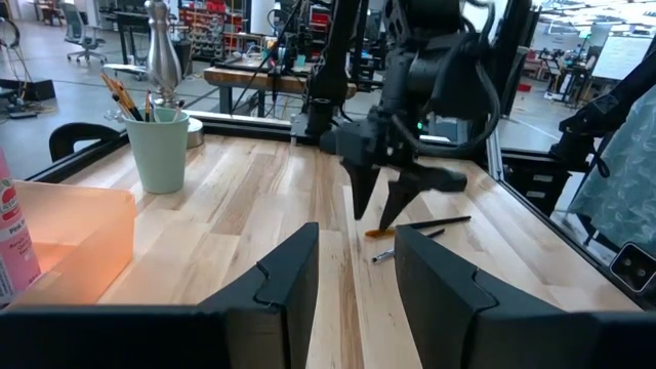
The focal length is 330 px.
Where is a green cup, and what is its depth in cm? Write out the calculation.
Position in the image: (158, 137)
Opposite edges: (134, 158), (185, 144)
Apparent size = sqrt((185 - 134)^2 + (158 - 144)^2) = 53 px
True size ≈ 6.9 cm
Depth = focal length * true size / apparent size = 330 * 6.9 / 53 = 43.0 cm
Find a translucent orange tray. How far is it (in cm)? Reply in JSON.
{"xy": [78, 216], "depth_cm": 34.3}
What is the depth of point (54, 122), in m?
3.177
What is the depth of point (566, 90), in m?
3.768
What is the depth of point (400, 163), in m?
0.379
